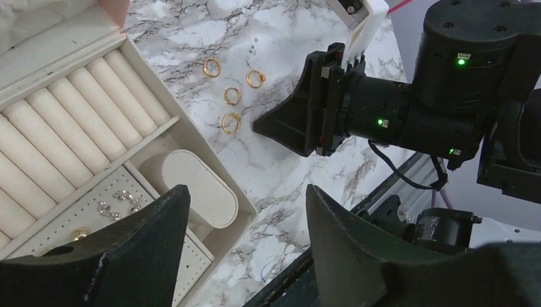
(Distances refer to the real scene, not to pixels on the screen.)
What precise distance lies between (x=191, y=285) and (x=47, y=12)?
187 mm

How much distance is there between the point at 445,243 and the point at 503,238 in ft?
0.20

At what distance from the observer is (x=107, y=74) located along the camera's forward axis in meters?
0.20

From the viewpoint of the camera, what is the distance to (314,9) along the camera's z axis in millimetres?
462

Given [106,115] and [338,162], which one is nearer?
[106,115]

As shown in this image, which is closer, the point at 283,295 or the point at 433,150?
the point at 433,150

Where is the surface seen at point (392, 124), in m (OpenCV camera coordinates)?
(0.102, -0.024, 0.264)

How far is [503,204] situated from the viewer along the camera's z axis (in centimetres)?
64.7

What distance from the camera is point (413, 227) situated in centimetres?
45.8

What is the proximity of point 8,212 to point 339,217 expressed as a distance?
0.581 ft

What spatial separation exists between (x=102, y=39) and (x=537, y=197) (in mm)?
312

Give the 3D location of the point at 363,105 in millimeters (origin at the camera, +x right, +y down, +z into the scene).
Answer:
(80, -41, 273)

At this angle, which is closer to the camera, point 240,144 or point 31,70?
point 31,70

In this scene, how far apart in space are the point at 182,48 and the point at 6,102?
7.16 inches

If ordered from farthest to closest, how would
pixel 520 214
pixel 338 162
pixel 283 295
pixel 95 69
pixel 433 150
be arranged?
pixel 520 214 > pixel 338 162 > pixel 283 295 > pixel 433 150 > pixel 95 69

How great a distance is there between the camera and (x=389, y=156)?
57.1cm

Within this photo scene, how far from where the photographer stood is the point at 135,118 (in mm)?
214

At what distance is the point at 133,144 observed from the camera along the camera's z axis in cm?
21.0

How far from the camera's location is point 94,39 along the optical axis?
0.19m

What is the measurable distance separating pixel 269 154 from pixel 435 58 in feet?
0.71

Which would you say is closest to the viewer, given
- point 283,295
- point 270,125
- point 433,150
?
point 433,150

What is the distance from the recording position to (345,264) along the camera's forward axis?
0.08 meters

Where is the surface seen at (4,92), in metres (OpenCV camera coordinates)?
(-0.140, -0.032, 0.159)
